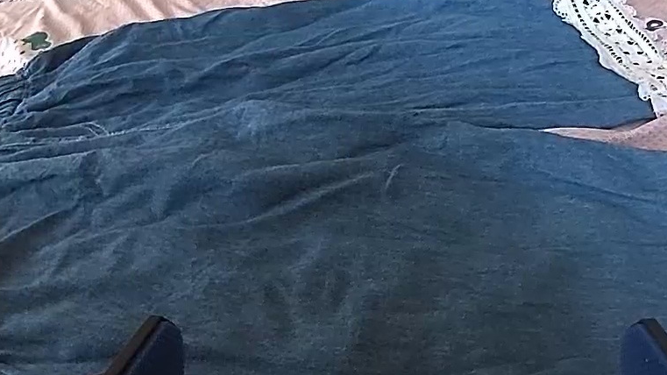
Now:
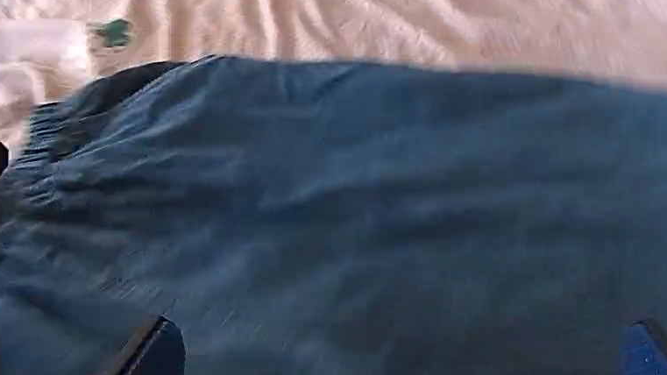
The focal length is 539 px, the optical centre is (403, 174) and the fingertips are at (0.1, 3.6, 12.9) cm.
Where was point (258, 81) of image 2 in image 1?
[163, 30]
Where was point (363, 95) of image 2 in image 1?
[233, 24]
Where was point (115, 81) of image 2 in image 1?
[56, 52]
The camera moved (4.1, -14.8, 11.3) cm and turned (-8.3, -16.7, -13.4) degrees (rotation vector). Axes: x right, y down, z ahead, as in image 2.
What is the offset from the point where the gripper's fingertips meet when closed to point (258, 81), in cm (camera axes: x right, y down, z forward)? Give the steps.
In image 1: (163, 30)
Lens distortion: too large to triangulate
Depth ~ 28.2 cm
Right of the camera ~ -7.8 cm
Down from the camera ~ -5.0 cm
From the fingertips = (right, down, depth) - fingertips = (-7.8, -5.0, 28.2) - (0.1, 3.6, 12.9) = (-7.9, -8.6, 15.3) cm
Is that point where the fingertips would close? no
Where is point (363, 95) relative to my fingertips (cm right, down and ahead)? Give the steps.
In image 1: (233, 24)
Lens distortion: too large to triangulate
Depth ~ 27.9 cm
Right of the camera = (x - centre x) * depth / focal length = (363 - 403) * 27.9 / 539 = -2.1 cm
Down from the camera = (y - centre y) * depth / focal length = (95 - 174) * 27.9 / 539 = -4.1 cm
From the fingertips = (right, down, depth) - fingertips = (-2.1, -4.1, 27.9) - (0.1, 3.6, 12.9) = (-2.2, -7.7, 15.0) cm
Is that point where the fingertips would close? no
